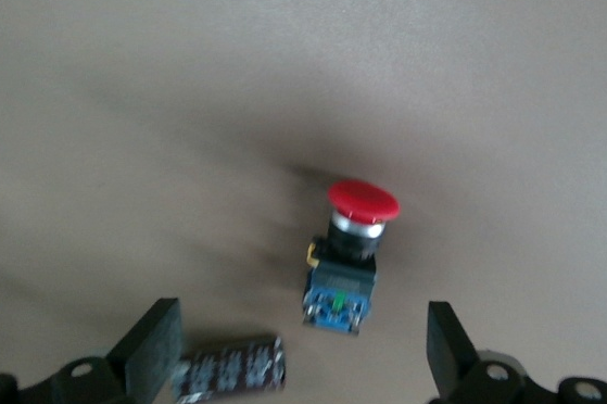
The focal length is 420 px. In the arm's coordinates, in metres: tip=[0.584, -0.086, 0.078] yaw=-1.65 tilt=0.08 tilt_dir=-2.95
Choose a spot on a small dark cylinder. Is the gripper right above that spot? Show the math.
Small dark cylinder: at (230, 370)
Going straight down, the gripper lands at: (312, 240)
Error right in the picture ≈ -0.048 m
Error up in the picture ≈ -0.077 m
Picture right, in the arm's axes = (cos(yaw), sin(yaw)) = (cos(-1.65), sin(-1.65)) = (-0.079, -0.997)
Picture up, in the arm's axes = (-sin(yaw), cos(yaw)) = (0.997, -0.079)
Move = error right · picture right + error up · picture up = -0.048 · (-0.079, -0.997) + (-0.077) · (0.997, -0.079) = (-0.073, 0.054) m
Target = tip + move = (0.584, -0.086) + (-0.073, 0.054) = (0.511, -0.032) m
Length of the move = √((-0.073)² + 0.054²) = 0.091 m
Lined up (within 0.02 m)? 0.091 ≥ 0.02, so no
